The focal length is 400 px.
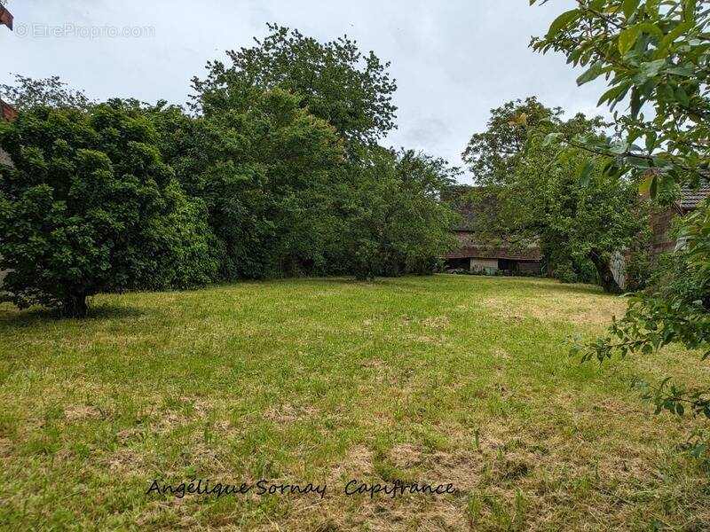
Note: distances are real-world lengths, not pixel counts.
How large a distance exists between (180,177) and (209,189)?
1045mm

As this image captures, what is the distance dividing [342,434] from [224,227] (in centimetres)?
1374

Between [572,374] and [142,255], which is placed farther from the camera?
[142,255]

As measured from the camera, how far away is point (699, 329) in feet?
5.98

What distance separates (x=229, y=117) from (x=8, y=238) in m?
10.6

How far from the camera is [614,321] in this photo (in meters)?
2.24

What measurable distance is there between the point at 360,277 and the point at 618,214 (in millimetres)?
10532

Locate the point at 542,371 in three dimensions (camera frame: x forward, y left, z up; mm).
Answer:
(4703, -2211, -1239)

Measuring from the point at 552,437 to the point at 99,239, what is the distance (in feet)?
22.5

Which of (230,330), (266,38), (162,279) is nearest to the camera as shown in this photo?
(230,330)

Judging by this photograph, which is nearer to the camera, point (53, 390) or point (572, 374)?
point (53, 390)

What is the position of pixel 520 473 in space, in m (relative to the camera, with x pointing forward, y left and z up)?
(2.53, -1.05, -1.31)

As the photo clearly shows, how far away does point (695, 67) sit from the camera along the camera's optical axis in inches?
45.9

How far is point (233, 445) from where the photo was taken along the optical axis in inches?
107

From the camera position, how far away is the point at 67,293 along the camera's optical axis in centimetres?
665

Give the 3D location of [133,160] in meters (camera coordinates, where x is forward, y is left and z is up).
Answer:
(6.80, 3.77, 1.79)

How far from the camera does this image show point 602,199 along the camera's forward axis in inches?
577

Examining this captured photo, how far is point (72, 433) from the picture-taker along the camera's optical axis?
9.21ft

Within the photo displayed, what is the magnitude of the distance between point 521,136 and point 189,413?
28164 millimetres

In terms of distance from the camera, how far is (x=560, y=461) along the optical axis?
2.66 m

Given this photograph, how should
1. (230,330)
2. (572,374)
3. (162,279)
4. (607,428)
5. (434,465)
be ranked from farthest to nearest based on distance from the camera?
(162,279) → (230,330) → (572,374) → (607,428) → (434,465)

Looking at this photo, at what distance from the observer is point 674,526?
79.4 inches

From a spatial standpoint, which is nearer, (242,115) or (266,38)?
(242,115)
